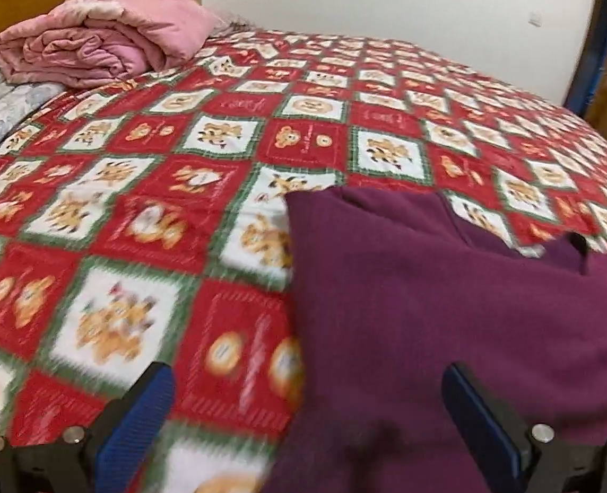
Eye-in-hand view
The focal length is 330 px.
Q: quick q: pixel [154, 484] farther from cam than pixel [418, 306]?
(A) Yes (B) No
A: B
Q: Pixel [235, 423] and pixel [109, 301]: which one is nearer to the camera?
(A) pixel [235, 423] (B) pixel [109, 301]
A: A
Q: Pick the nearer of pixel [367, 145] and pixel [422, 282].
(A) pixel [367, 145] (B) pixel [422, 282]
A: B
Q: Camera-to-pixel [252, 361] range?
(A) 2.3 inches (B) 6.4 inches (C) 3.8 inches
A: B
